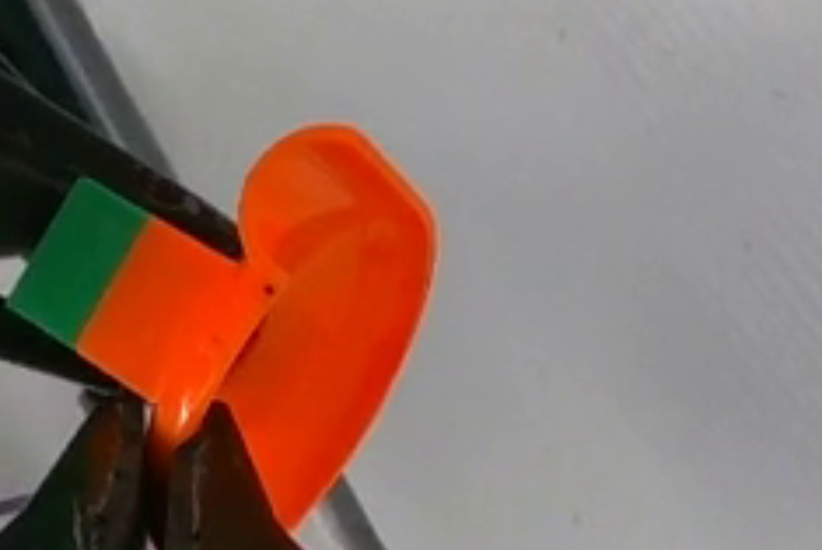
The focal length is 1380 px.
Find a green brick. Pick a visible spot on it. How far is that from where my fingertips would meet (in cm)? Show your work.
Where the fingertips would meet: pixel (166, 427), depth ≈ 14.9 cm
Green brick: pixel (92, 236), depth ≈ 14.4 cm
Ahead = object depth - fingertip depth = 14.4 - 14.9 = -0.5 cm
Right of the fingertips ≈ -0.7 cm
Down from the fingertips ≈ -2.0 cm
Straight-line distance = sqrt(ahead^2 + right^2 + down^2) = sqrt((-0.5)^2 + (-0.7)^2 + (-2.0)^2) = 2.2 cm
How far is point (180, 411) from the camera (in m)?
0.133
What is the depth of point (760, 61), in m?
0.301
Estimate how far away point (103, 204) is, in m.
0.144
